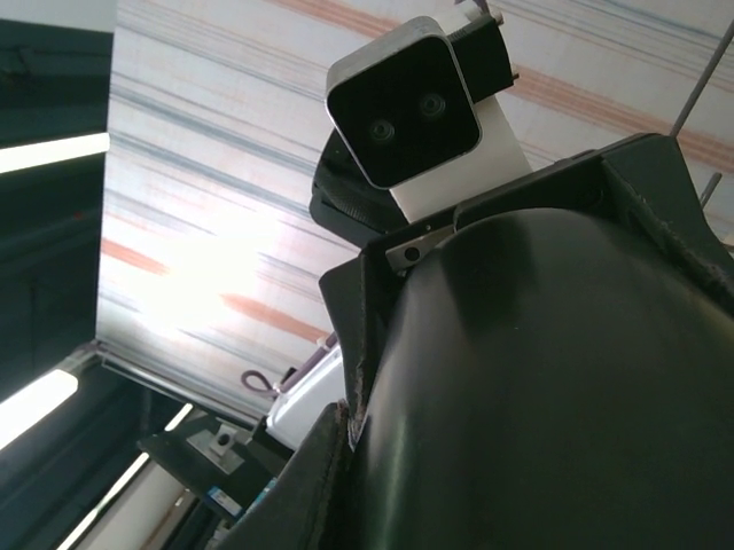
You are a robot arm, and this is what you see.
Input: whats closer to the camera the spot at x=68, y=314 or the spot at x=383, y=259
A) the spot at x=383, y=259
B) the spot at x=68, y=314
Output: A
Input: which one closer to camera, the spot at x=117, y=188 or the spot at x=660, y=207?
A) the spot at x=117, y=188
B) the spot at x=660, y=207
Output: B
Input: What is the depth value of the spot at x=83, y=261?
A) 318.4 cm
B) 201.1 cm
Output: A
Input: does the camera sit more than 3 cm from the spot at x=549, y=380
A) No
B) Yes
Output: B
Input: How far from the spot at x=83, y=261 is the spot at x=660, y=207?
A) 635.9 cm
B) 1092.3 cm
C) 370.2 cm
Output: C
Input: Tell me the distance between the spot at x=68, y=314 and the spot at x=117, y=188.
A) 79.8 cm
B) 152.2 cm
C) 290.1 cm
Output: C
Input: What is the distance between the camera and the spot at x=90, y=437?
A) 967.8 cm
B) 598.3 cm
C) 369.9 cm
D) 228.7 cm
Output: C
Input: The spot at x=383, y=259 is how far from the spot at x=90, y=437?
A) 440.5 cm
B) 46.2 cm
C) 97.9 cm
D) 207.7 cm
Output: A
